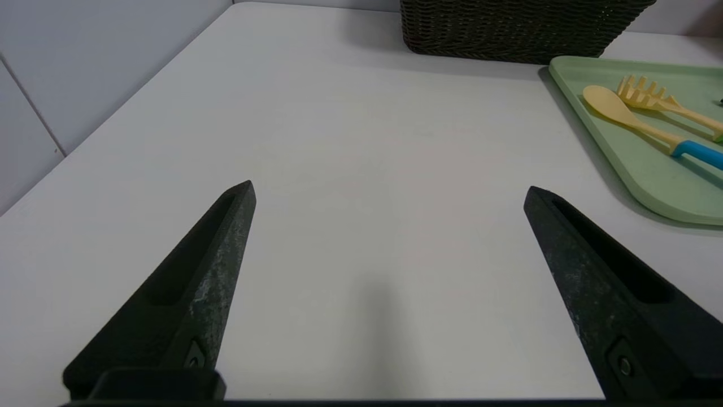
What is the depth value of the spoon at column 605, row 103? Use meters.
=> 0.353 m from the camera.
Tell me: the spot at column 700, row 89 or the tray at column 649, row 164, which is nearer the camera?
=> the tray at column 649, row 164
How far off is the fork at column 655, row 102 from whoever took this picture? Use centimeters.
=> I'd say 35.2 cm.
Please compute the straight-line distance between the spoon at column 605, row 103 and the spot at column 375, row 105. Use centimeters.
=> Around 22.6 cm.
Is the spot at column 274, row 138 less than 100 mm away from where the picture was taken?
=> No
